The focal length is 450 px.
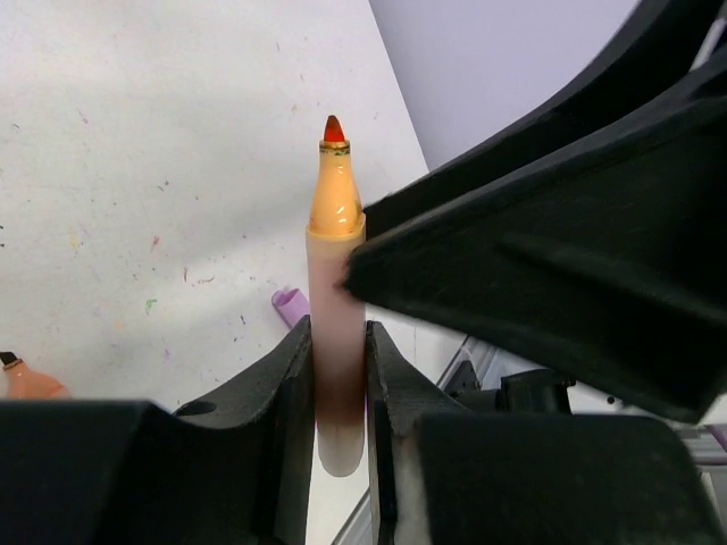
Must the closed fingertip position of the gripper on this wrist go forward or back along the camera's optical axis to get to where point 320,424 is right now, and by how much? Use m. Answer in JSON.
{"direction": "back", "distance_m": 0.021}

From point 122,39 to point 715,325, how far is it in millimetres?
337

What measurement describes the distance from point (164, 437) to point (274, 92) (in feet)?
1.36

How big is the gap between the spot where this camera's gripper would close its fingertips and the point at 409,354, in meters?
0.36

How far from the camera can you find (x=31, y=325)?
203 mm

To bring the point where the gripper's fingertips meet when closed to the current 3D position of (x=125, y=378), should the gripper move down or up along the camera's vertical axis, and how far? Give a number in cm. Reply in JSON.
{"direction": "down", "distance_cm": 3.7}

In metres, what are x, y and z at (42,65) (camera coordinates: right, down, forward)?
(-0.171, -0.113, 0.236)

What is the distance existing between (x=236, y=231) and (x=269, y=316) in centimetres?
6.7

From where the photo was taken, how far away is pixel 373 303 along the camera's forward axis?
101 mm

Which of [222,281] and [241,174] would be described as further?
[241,174]

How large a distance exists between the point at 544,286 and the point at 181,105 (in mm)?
297

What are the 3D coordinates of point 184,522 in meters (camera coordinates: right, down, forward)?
(-0.017, 0.024, 0.043)

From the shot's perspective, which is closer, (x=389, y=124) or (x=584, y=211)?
(x=584, y=211)

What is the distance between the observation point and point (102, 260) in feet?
0.78

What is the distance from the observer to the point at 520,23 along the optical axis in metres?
0.63

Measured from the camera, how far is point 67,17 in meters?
0.26

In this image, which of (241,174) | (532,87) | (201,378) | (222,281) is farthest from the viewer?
(532,87)

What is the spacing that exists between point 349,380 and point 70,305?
0.17 meters

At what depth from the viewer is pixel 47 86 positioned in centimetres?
23.5

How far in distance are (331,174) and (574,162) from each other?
2.02 inches

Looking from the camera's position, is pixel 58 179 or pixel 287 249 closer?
pixel 58 179

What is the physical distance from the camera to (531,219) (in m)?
0.09

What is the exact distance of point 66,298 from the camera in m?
0.22

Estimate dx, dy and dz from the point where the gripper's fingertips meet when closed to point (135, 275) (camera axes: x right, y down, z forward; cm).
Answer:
(-12.3, -1.8, 10.3)

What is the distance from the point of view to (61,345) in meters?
0.21

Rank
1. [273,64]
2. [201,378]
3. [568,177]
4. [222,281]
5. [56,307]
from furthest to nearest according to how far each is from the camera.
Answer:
[273,64] > [222,281] > [201,378] > [56,307] > [568,177]

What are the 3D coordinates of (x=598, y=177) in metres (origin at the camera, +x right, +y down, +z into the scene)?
(0.045, -0.019, 0.085)
